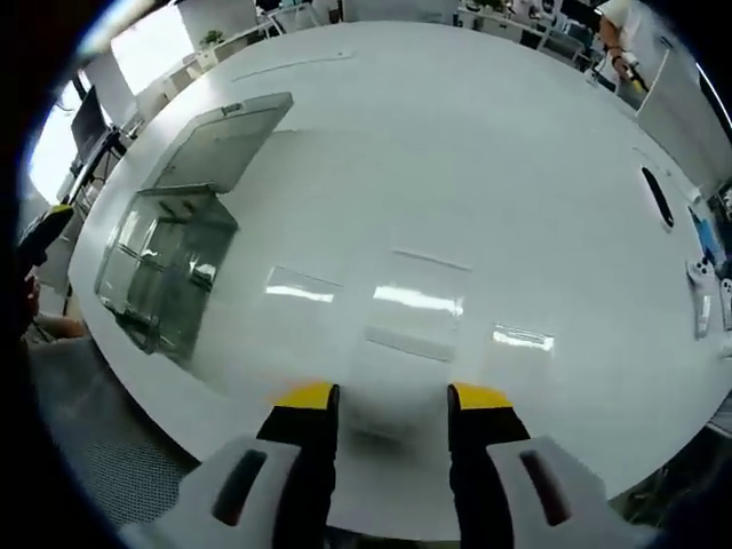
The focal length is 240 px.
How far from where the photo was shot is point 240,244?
6.17 inches

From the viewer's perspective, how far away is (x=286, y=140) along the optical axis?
7.85 inches

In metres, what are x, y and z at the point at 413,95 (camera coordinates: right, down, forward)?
(0.034, -0.215, 0.223)

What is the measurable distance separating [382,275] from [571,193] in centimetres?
19.4

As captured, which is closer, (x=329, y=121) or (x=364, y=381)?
(x=364, y=381)

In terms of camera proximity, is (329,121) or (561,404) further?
(329,121)

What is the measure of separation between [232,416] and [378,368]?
4.06 inches

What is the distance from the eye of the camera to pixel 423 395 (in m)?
0.12

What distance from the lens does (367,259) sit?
0.15 meters

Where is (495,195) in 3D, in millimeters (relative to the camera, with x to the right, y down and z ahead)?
(85, -64, 164)

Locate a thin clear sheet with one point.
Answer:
(418, 300)

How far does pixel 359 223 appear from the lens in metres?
0.16

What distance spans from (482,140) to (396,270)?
0.523ft

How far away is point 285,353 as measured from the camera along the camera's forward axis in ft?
0.42

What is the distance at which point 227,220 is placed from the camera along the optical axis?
0.14 metres

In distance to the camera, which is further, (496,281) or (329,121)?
(329,121)

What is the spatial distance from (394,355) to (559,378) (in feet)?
0.36

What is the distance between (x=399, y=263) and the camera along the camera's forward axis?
14.6cm
